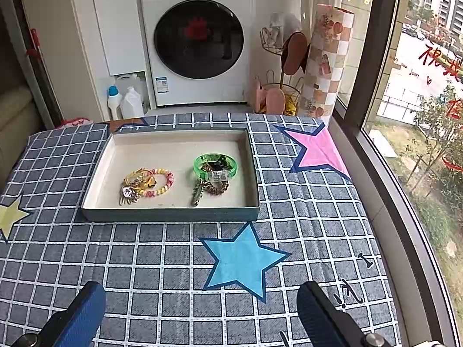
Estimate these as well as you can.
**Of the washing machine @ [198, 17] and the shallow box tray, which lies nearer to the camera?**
The shallow box tray

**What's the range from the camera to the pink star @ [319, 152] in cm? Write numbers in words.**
Fifty-two centimetres

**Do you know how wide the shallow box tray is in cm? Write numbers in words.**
Thirty centimetres

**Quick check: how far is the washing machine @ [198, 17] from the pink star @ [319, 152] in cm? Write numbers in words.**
One hundred eleven centimetres

